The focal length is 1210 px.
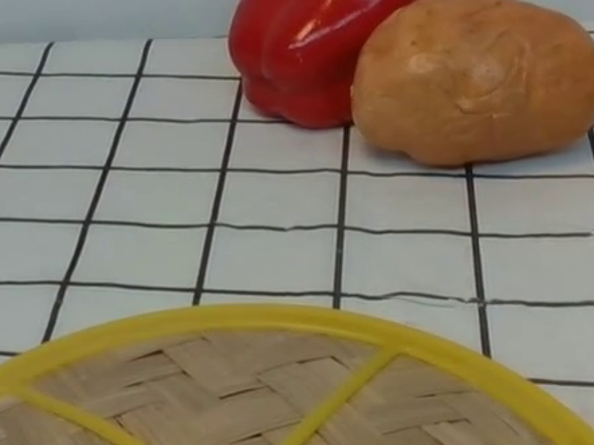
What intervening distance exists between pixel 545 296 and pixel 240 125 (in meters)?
0.160

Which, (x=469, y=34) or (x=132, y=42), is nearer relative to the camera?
(x=469, y=34)

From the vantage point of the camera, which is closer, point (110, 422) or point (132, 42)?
point (110, 422)

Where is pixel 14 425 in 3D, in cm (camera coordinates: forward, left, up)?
(32.4, 7.7, -5.6)

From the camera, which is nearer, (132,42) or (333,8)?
(333,8)

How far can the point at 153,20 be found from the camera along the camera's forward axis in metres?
0.570

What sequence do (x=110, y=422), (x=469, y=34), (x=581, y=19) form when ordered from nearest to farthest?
(x=110, y=422)
(x=469, y=34)
(x=581, y=19)

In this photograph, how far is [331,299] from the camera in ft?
1.352

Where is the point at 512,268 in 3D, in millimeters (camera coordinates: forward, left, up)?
(426, -73, -16)

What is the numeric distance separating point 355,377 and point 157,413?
0.058m

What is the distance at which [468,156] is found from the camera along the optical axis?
1.533 feet

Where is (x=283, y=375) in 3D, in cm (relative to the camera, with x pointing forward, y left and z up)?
(34.0, 0.4, -4.3)

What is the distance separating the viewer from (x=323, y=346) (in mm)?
356

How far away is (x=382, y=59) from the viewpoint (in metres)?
0.450

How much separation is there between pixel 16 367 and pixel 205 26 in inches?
10.34

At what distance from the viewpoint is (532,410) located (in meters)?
0.333

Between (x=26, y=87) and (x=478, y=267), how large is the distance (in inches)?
9.13

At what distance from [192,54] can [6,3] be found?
0.297 ft

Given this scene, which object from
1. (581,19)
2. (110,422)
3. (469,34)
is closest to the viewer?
(110,422)

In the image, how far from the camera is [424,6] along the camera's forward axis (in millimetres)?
456

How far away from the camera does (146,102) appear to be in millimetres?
531

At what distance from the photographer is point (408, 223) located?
450mm

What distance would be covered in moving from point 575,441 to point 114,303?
0.162 metres
